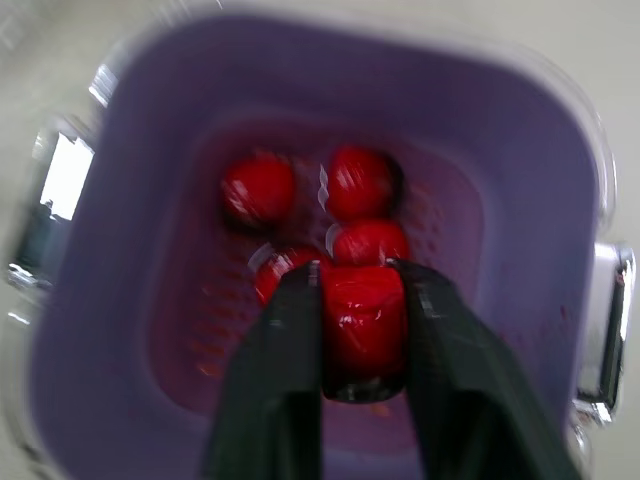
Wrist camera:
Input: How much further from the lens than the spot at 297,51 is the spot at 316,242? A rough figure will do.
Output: 4 centimetres
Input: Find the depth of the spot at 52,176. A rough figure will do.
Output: 10 centimetres
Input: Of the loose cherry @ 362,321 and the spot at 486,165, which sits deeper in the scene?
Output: the spot at 486,165
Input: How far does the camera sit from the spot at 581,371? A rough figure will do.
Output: 10 centimetres
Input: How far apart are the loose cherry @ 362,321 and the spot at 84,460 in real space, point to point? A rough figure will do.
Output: 9 centimetres
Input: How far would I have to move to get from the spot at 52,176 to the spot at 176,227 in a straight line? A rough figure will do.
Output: 6 centimetres
